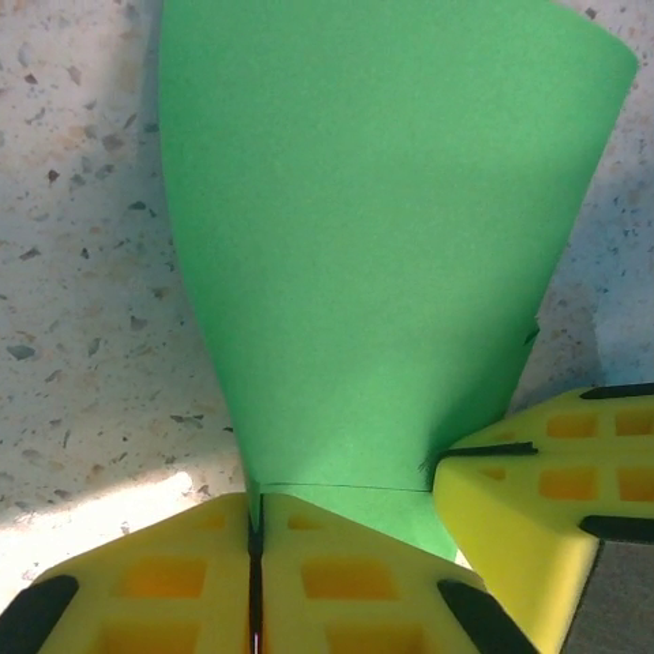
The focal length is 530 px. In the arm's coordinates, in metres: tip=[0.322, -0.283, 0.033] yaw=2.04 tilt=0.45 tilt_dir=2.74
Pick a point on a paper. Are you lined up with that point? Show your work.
Paper: at (359, 245)
Spot straight below the gripper: (222, 469)
Error right in the image ≈ 0.029 m
Error up in the image ≈ 0.047 m
Image right, in the arm's axes = (cos(yaw), sin(yaw)) = (cos(2.04), sin(2.04)) = (-0.452, 0.892)
Image up, in the arm's axes = (-sin(yaw), cos(yaw)) = (-0.892, -0.452)
Move = error right · image right + error up · image up = 0.029 · (-0.452, 0.892) + 0.047 · (-0.892, -0.452) = (-0.055, 0.005) m
Target = tip + move = (0.322, -0.283) + (-0.055, 0.005) = (0.267, -0.278) m
Length of the move = √((-0.055)² + 0.005²) = 0.055 m
Lined up (within 0.02 m)? 0.055 ≥ 0.02, so no
